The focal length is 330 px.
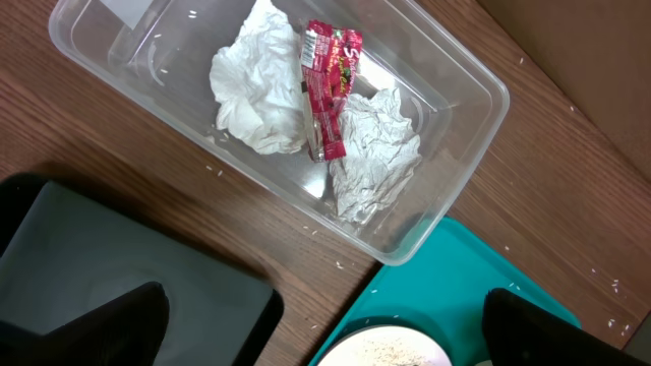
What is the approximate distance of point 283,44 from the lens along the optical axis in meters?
0.323

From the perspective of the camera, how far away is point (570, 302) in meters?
0.450

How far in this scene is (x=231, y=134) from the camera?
0.335 m

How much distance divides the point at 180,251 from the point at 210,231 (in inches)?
1.39

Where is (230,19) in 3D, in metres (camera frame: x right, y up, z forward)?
(-0.097, 0.165, 0.329)

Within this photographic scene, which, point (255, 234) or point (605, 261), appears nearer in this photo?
point (255, 234)

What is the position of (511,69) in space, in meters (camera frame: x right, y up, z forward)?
(0.225, 0.141, 0.401)

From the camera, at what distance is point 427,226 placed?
27.7 cm

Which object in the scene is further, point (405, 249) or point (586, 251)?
point (586, 251)

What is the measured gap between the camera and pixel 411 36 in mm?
297

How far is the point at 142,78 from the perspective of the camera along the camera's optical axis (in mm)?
318

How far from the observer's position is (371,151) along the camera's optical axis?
0.350 meters

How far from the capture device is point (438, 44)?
28.1 centimetres

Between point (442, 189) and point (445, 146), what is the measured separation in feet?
0.285

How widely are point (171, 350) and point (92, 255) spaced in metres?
0.127

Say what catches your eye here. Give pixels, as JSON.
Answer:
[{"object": "clear plastic rectangular tub", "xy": [458, 142]}]

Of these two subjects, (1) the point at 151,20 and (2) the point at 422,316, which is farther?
(2) the point at 422,316

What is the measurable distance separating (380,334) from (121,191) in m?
0.323
